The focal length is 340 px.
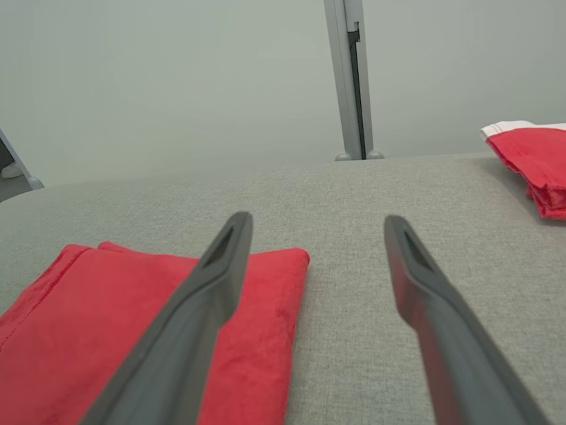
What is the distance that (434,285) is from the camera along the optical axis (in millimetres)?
75

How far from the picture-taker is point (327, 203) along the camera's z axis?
35.1 cm

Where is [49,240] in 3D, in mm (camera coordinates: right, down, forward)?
(-274, 33, 421)

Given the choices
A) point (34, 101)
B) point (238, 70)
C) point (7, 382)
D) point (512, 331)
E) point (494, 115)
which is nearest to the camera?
point (512, 331)

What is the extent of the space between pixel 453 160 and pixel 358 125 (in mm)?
352

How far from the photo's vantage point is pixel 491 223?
0.270 m

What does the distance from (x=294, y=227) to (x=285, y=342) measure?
141 mm

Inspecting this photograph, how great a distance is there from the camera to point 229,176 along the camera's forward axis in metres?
0.481

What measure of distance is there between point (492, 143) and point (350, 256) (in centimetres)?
20.9

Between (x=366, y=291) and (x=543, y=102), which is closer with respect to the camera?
(x=366, y=291)

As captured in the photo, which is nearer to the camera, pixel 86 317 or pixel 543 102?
pixel 86 317

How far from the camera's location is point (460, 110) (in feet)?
2.048

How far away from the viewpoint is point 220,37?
0.686 meters

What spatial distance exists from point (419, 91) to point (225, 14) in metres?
0.411

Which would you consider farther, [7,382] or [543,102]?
[543,102]

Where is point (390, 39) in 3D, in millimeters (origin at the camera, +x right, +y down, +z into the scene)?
(199, -323, 593)

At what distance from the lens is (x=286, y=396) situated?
185 millimetres

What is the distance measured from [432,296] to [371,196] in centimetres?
28.5

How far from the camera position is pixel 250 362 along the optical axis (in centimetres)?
19.3

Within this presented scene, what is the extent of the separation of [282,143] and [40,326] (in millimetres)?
618

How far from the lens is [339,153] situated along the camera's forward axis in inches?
29.74

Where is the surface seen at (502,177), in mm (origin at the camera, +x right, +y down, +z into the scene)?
(233, -38, 330)

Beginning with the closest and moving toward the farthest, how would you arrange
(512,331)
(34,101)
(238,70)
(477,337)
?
(477,337) < (512,331) < (238,70) < (34,101)
